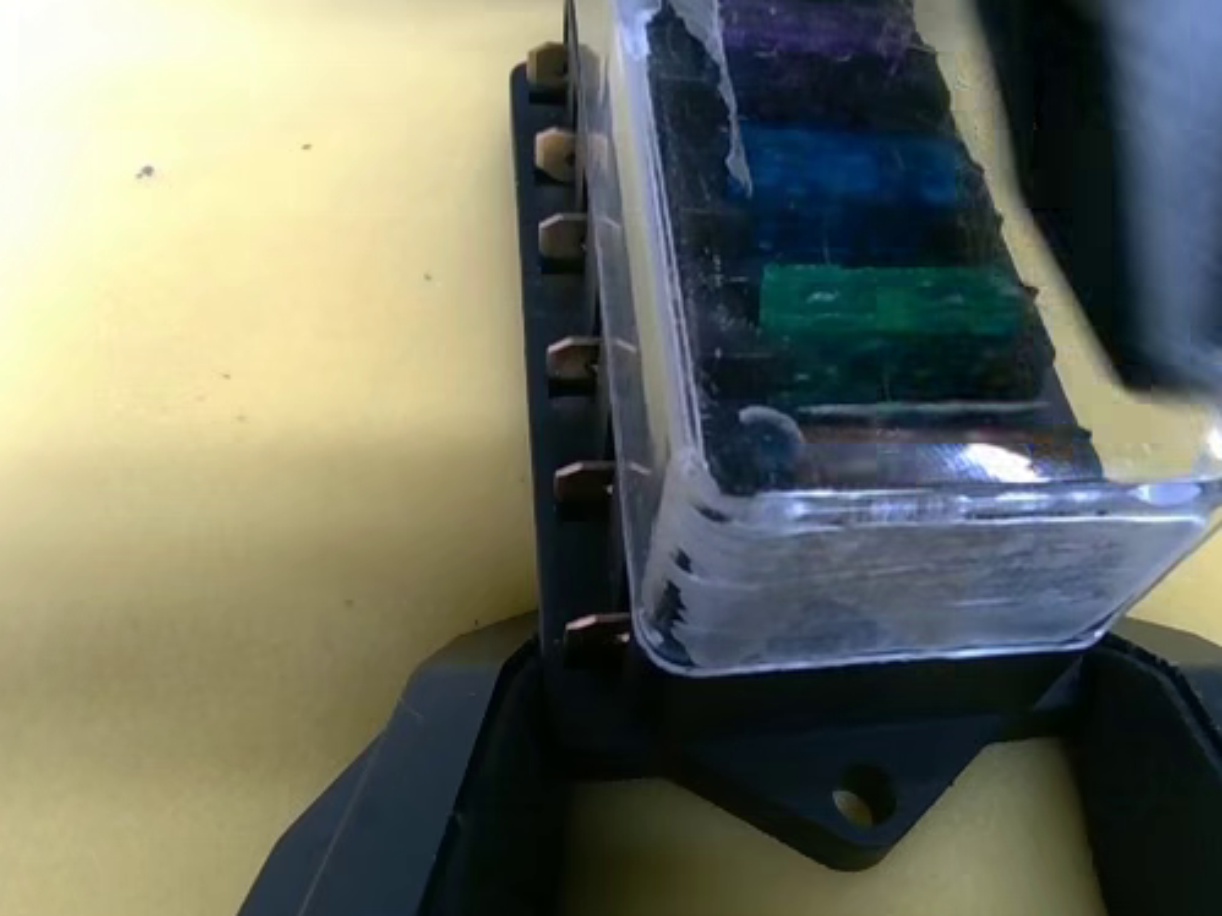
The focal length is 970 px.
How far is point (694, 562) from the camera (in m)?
0.07
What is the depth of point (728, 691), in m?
0.07
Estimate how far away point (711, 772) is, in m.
0.08
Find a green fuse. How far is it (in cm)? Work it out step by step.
Position in the image: (880, 302)
Opposite edges: (763, 300), (1027, 303)
Span in pixels = sqrt((1027 - 763)**2 + (303 - 300)**2) = 264 px
Real span ~ 1.9 cm
Distance from the camera = focal length * real span / span in pixels = 970 * 1.9 / 264 = 7.0 cm
